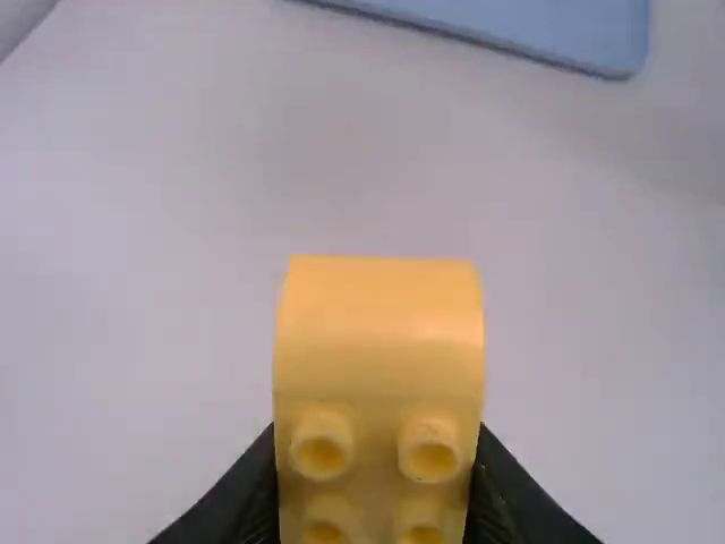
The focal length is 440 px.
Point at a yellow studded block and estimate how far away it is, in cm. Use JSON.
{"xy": [378, 351], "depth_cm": 6.5}
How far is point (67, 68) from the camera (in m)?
0.377
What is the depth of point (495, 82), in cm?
39.9
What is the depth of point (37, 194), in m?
0.323
